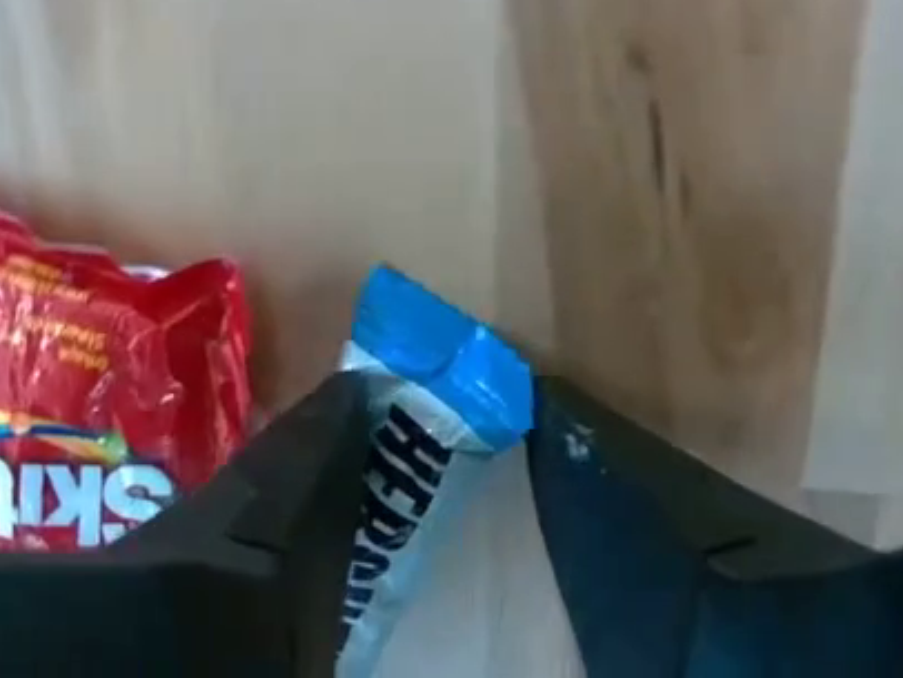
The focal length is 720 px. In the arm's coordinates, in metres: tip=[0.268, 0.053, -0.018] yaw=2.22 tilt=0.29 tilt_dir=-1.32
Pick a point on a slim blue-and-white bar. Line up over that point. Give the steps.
Slim blue-and-white bar: at (421, 443)
Spot straight below the gripper: (458, 409)
Error right in the image ≈ -0.002 m
Error up in the image ≈ 0.002 m
Image right, in the arm's axes = (cos(yaw), sin(yaw)) = (cos(2.22), sin(2.22)) = (-0.605, 0.797)
Image up, in the arm's axes = (-sin(yaw), cos(yaw)) = (-0.797, -0.605)
Move = error right × image right + error up × image up = -0.002 × (-0.605, 0.797) + 0.002 × (-0.797, -0.605) = (0.000, -0.003) m
Goal = tip + move = (0.268, 0.053) + (0.000, -0.003) = (0.268, 0.050) m
Length of the move = √(0.000² + (-0.003)²) = 0.003 m
Lined up to begin with (within 0.02 m)? 0.003 < 0.02, so yes
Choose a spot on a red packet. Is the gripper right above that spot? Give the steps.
Red packet: at (34, 379)
Spot straight below the gripper: (458, 409)
Error right in the image ≈ -0.055 m
Error up in the image ≈ 0.009 m
Image right, in the arm's axes = (cos(yaw), sin(yaw)) = (cos(2.22), sin(2.22)) = (-0.605, 0.797)
Image up, in the arm's axes = (-sin(yaw), cos(yaw)) = (-0.797, -0.605)
Move = error right × image right + error up × image up = -0.055 × (-0.605, 0.797) + 0.009 × (-0.797, -0.605) = (0.026, -0.049) m
Goal = tip + move = (0.268, 0.053) + (0.026, -0.049) = (0.294, 0.004) m
Length of the move = √(0.026² + (-0.049)²) = 0.055 m
Lined up (within 0.02 m)? 0.055 ≥ 0.02, so no
